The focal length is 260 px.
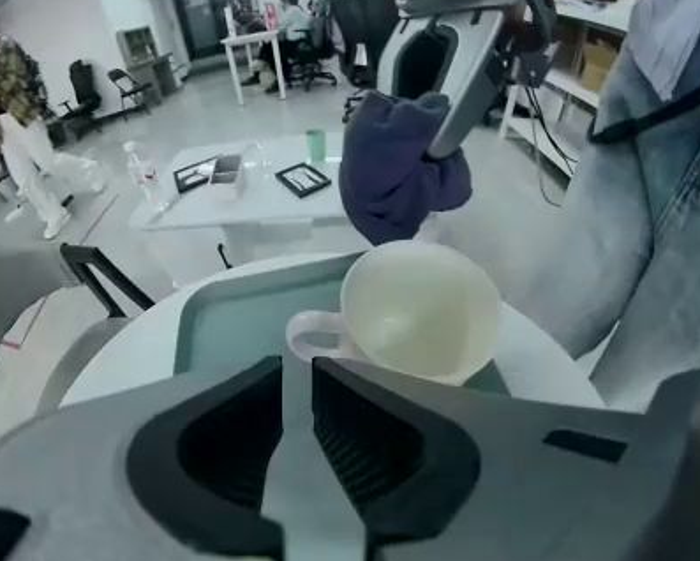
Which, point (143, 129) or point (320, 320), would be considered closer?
point (320, 320)

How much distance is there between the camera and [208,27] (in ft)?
10.16

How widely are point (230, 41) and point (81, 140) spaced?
2644 millimetres

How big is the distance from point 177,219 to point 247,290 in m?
0.59

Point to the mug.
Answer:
(420, 307)

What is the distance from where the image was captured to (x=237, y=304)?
240 millimetres

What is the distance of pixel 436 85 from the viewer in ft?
0.45

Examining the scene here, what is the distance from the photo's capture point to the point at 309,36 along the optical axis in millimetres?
2165

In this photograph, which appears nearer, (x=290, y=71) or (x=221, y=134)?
(x=221, y=134)

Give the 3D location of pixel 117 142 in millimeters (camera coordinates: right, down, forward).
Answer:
(-2609, -1493, 2032)

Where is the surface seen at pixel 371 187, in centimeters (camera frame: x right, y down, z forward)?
(1.4, -5.5, 15.4)

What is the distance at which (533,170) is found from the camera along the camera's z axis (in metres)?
1.59

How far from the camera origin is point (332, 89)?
263.0 cm

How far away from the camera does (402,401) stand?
0.08 metres

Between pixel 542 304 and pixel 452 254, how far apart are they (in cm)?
112.6

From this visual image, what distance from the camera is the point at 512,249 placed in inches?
46.30

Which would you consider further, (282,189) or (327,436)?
(282,189)

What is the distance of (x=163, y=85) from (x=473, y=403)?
5.10m
